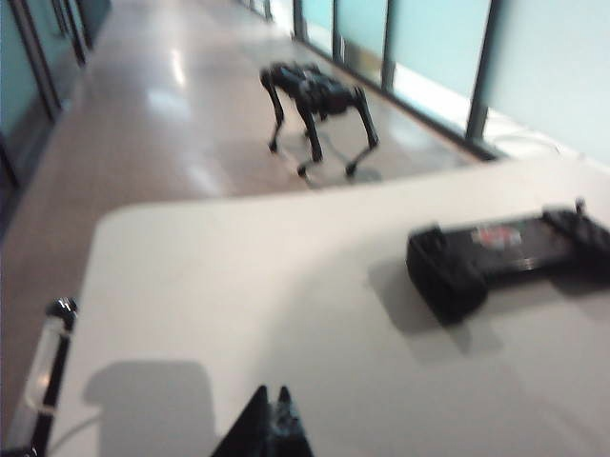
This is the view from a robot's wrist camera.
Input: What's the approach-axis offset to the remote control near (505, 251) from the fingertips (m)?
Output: 0.312 m.
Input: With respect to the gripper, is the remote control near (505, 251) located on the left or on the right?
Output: Right.
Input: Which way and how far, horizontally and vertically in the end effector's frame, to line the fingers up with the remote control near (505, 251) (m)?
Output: 0.201 m right, 0.154 m down.
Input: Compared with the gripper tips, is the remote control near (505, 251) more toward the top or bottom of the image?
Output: Top.
